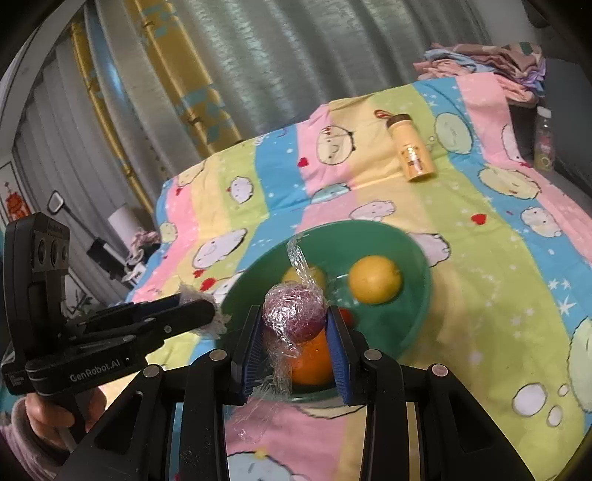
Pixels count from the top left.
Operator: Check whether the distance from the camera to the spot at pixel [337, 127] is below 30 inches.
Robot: Yep
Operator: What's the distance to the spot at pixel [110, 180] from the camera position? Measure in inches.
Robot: 41.5
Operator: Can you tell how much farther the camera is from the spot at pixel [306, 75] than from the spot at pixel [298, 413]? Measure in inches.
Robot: 21.5
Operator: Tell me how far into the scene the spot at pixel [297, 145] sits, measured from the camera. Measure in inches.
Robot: 20.5
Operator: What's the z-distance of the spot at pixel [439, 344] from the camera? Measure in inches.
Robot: 6.5
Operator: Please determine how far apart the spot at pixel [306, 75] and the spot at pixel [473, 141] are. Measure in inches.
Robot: 27.0
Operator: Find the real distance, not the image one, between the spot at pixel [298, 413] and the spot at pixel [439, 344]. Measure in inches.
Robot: 5.7
